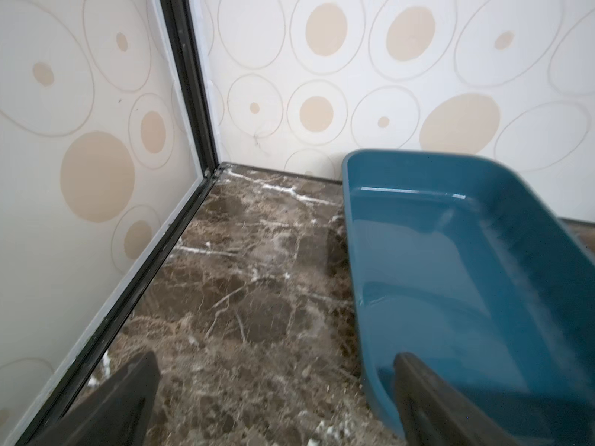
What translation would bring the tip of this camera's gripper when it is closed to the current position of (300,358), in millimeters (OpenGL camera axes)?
(11, -85, -173)

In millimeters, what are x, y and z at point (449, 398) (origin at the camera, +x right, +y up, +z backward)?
(42, -45, -73)

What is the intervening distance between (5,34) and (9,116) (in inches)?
2.38

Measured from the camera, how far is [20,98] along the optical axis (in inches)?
7.78

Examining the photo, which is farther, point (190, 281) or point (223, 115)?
point (223, 115)

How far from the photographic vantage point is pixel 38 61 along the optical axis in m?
0.208

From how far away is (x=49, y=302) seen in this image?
0.250 m

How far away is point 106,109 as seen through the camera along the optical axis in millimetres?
283

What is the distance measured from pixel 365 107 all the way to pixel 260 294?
32.3 centimetres

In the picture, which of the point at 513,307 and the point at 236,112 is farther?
the point at 236,112

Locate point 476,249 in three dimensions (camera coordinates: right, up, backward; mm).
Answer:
(249, -35, -376)

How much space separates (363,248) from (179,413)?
281mm

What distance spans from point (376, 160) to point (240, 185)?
23.5 centimetres

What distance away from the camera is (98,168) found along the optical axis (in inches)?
11.16

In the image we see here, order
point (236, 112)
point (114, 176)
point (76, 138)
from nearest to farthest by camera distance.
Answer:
point (76, 138), point (114, 176), point (236, 112)

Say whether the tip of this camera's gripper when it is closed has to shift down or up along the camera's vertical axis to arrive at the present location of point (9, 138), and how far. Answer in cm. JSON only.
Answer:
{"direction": "up", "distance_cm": 12.0}

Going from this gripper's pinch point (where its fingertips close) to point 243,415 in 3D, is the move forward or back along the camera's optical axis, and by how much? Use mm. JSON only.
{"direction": "forward", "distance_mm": 135}

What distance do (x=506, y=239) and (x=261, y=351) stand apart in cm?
36.5

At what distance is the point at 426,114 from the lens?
41.4 centimetres

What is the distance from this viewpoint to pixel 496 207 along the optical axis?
408 mm

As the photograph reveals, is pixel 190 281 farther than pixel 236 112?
No

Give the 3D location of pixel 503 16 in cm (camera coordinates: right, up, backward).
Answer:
(25.0, 23.7, -33.1)

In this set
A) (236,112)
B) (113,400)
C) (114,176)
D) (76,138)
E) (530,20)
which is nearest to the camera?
(113,400)

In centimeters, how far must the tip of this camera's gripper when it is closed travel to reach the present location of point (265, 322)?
20.5

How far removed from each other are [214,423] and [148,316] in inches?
5.29

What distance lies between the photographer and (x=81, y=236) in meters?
0.277

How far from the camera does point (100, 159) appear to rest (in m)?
0.285
